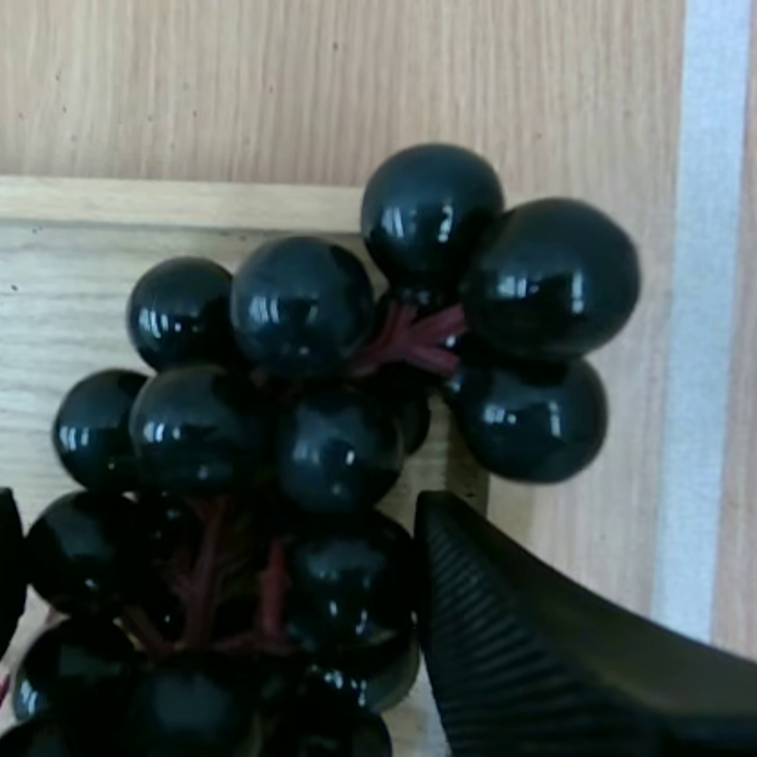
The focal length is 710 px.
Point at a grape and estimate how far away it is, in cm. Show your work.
Location: (318, 414)
Opposite edges: (279, 450), (403, 450)
Size in the image = 403 - 279 = 124 px
Real size: about 1.8 cm
Depth = focal length * real size / size in the image = 710 * 1.8 / 124 = 10.3 cm
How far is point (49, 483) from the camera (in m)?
0.15
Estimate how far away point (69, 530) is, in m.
0.11
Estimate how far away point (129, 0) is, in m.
0.15
